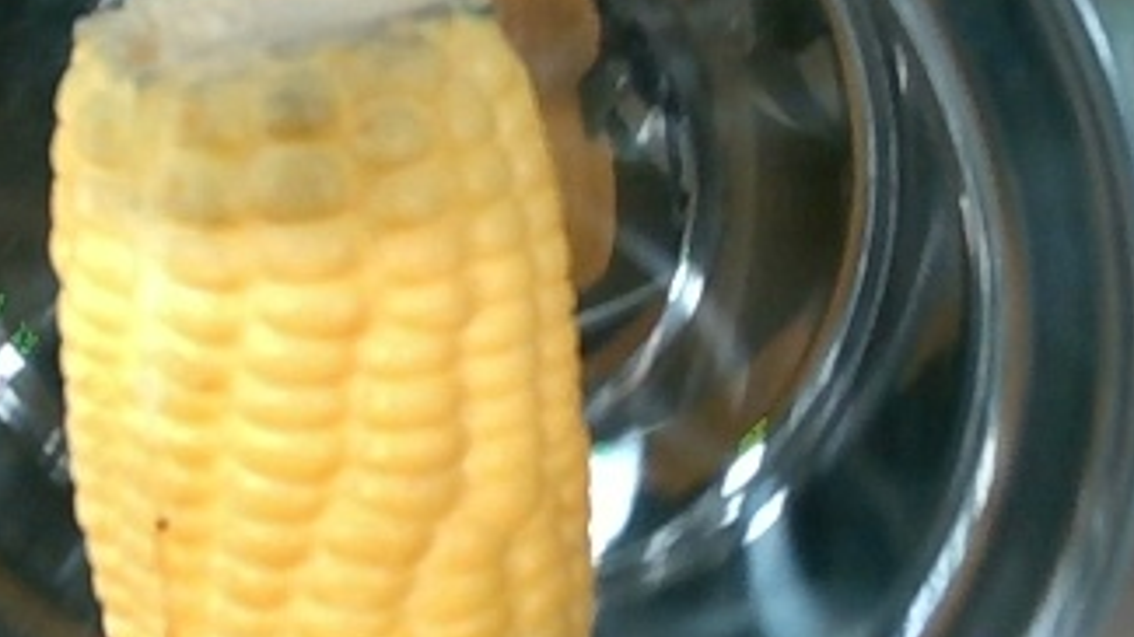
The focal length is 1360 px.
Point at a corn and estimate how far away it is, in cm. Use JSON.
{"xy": [334, 456], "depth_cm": 10.1}
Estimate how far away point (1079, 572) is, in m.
0.166
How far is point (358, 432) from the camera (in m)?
0.101
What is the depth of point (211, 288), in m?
0.095
